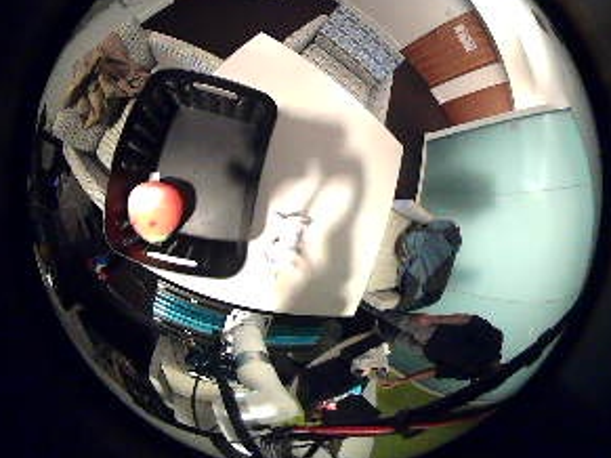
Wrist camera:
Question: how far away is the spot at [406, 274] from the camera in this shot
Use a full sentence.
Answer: The range from the camera to the spot at [406, 274] is 1.21 m.

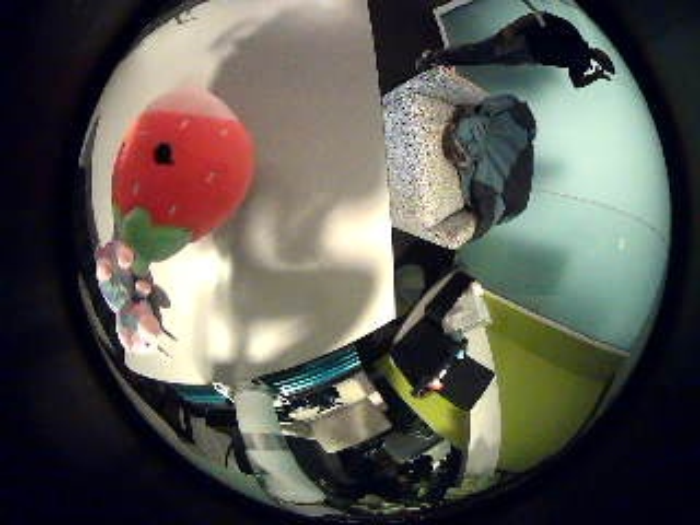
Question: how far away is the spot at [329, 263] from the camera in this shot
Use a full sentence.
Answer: The range from the camera to the spot at [329, 263] is 0.21 m.

